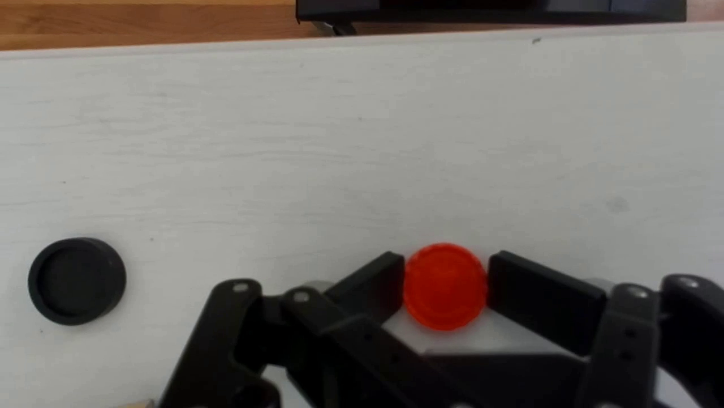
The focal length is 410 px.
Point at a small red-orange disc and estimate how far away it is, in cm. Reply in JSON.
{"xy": [444, 287], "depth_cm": 15.2}
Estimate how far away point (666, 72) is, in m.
0.16
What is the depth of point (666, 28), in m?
0.16
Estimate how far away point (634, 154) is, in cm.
15.7
